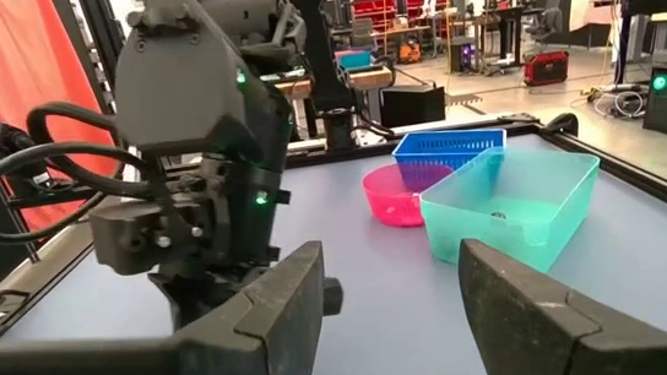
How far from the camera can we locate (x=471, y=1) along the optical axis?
4.843 metres

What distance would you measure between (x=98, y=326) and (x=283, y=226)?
230mm

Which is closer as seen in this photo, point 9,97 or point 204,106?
point 204,106

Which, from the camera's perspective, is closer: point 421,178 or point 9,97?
point 421,178

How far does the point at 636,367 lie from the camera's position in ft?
0.148

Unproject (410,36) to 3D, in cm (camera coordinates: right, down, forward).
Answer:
(94.7, -186.1, 491.7)

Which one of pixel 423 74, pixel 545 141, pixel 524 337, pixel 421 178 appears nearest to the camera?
pixel 524 337

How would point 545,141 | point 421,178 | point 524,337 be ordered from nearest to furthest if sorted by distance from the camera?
1. point 524,337
2. point 421,178
3. point 545,141

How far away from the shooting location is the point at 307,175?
0.710 meters

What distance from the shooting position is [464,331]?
11.92 inches

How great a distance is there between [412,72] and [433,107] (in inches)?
92.38

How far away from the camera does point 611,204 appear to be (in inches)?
17.69

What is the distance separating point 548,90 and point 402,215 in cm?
490.4

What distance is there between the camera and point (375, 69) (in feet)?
6.877

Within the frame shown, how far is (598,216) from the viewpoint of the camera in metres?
0.428

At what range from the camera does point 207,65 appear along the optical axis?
19.2 centimetres

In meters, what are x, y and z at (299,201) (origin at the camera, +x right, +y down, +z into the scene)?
(-0.050, 0.021, 0.604)

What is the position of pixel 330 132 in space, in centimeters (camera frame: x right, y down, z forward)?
(-0.5, -10.1, 75.2)

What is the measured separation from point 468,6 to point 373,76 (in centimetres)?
361.9

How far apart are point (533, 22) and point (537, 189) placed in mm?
5432

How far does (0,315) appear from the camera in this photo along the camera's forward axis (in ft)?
1.386

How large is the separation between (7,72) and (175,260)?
123.82 inches

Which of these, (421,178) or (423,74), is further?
(423,74)
